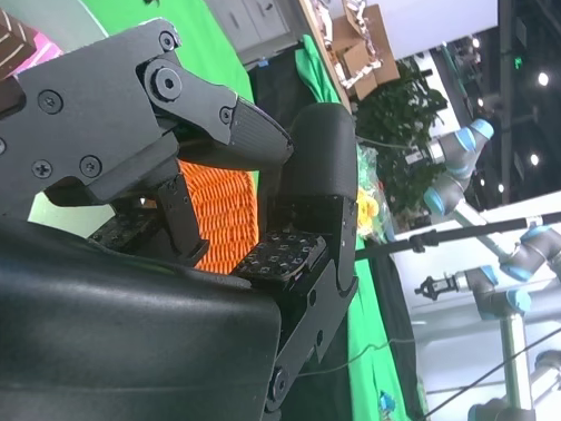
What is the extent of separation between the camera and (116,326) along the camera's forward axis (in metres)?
0.064

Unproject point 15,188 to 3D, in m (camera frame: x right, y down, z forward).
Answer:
(-0.045, -0.004, 0.073)

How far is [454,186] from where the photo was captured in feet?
5.354

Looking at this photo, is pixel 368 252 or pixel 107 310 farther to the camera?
pixel 368 252

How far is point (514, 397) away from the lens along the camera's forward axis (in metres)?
1.290

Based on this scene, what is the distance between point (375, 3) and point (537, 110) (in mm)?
4226

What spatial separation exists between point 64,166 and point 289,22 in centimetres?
236.4

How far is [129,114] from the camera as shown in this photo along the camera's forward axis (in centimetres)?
8.8

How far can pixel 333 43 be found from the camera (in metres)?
2.295

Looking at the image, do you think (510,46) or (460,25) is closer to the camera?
(460,25)

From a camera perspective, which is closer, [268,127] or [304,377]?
[268,127]

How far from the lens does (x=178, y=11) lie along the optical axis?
2.367 feet

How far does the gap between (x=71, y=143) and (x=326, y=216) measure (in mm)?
76

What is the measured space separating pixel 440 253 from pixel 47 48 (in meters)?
1.875

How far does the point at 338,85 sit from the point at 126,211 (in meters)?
2.229

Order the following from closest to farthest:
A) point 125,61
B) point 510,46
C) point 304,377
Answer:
point 125,61 → point 304,377 → point 510,46

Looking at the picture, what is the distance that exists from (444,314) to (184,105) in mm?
1714

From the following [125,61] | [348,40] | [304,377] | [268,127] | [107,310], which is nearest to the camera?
[107,310]

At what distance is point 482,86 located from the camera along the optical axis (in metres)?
5.740

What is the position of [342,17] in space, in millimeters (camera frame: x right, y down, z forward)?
(337, -1055, 2328)

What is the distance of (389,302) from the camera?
124.0 cm

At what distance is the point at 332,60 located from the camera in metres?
2.245

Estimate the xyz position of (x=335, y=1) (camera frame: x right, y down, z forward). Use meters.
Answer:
(0.296, -1.123, 2.292)
